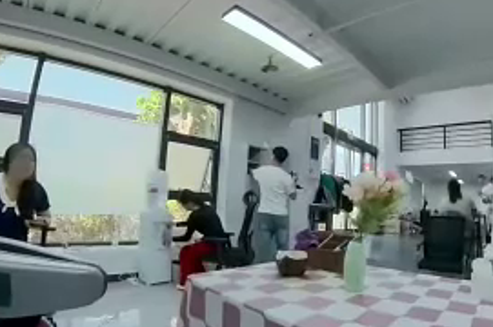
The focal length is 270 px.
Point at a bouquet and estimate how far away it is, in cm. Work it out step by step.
Pixel: (377, 195)
Endpoints: (355, 207), (405, 190)
Size in pixels = √((405 - 355)² + (207 - 190)²) = 53 px
Real size ≈ 12.8 cm
Distance from the camera = focal length × real size / size in pixels = 270 × 12.8 / 53 = 65.2 cm
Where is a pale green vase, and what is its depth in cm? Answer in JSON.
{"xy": [357, 253], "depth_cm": 65.1}
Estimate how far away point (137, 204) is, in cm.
339.0
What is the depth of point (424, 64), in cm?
307.6
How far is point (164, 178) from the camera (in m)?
3.064
